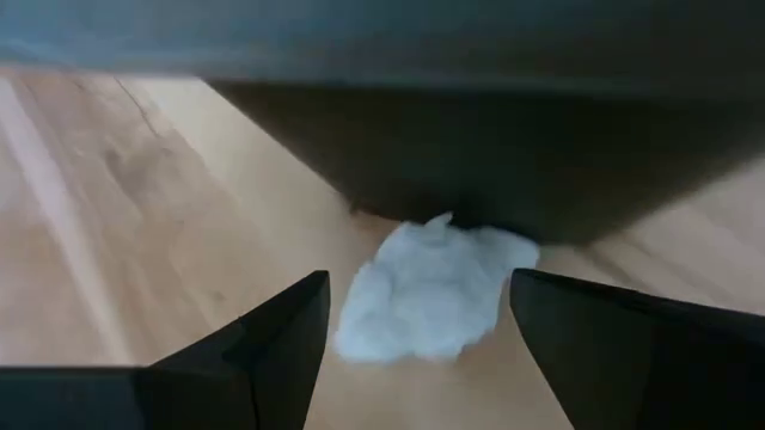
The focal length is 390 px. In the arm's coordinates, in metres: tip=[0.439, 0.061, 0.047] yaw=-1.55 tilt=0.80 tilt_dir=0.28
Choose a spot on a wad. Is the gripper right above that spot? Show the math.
Wad: pixel (433, 296)
Where the gripper would land: (434, 300)
Error right in the picture ≈ 0.000 m
Error up in the picture ≈ 0.001 m
Picture right, in the arm's axes = (cos(yaw), sin(yaw)) = (cos(-1.55), sin(-1.55)) = (0.021, -1.000)
Picture up, in the arm's axes = (-sin(yaw), cos(yaw)) = (1.000, 0.021)
Move = error right * picture right + error up * picture up = 0.000 * (0.021, -1.000) + 0.001 * (1.000, 0.021) = (0.001, 0.000) m
Target = tip + move = (0.439, 0.061) + (0.001, 0.000) = (0.440, 0.061) m
Distance to move = sqrt(0.001^2 + 0.000^2) = 0.001 m
Lined up (within 0.02 m)? 0.001 < 0.02, so yes
